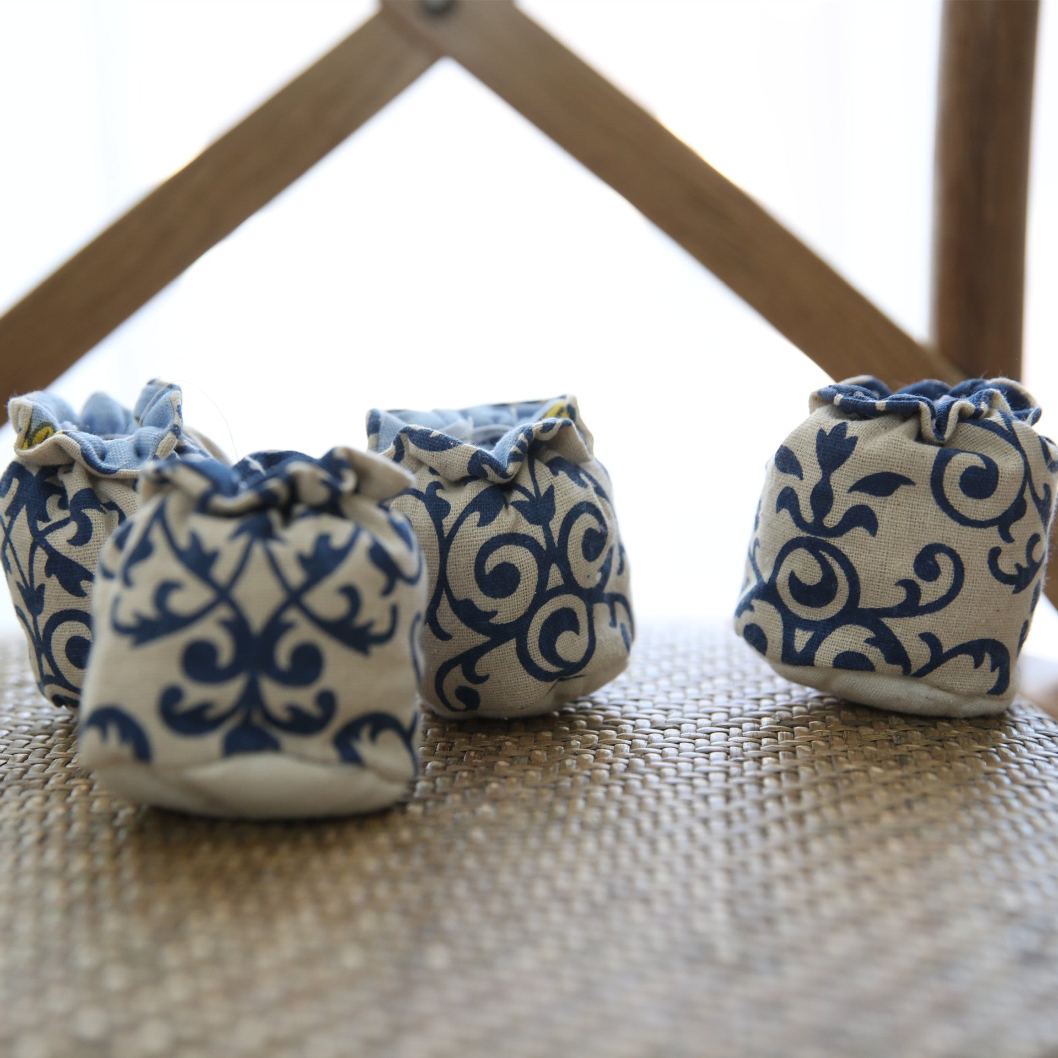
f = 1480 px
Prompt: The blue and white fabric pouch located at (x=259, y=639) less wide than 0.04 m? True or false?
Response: false

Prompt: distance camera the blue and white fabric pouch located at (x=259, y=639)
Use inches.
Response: 9.8 in.

